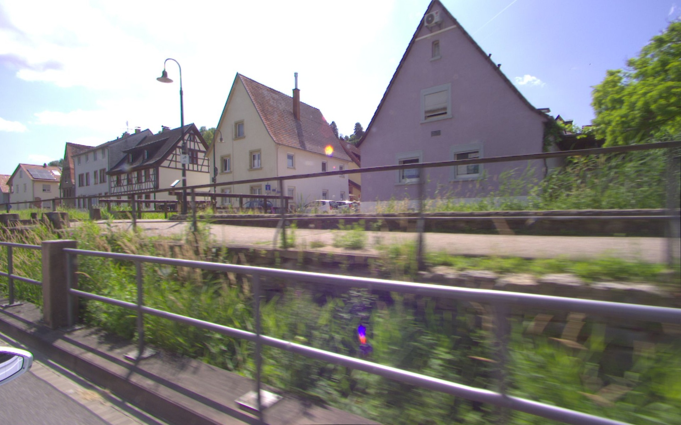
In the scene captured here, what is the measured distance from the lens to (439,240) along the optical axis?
520 centimetres

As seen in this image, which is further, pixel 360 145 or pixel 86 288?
pixel 360 145

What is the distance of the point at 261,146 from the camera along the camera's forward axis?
2832 cm

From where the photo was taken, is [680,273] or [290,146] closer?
[680,273]

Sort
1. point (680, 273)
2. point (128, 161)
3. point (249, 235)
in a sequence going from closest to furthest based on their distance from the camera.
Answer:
point (680, 273) < point (249, 235) < point (128, 161)

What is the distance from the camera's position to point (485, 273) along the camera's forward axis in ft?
11.1

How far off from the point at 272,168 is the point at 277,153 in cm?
116

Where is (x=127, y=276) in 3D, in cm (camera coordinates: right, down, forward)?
(-339, 88, 555)

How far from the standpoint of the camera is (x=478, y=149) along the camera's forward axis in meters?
15.5

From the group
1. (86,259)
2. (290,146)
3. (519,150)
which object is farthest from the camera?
(290,146)

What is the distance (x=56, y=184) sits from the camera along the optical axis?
64.9 m

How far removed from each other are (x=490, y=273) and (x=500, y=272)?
96 mm

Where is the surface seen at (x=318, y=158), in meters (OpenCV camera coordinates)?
(-2.07, -5.43, 32.49)

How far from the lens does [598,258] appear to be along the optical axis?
3126 mm

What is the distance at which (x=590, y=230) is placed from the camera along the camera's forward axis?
17.3ft

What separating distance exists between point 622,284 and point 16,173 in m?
89.6

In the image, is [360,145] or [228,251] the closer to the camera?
[228,251]

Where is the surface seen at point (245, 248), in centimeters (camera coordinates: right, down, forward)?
(-137, 41, 497)

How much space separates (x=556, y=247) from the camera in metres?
4.14

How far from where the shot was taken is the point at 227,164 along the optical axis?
3143 cm

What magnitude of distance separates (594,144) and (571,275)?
19.2 meters

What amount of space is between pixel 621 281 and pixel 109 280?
6.08 meters

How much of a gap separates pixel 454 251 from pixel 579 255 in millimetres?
1177
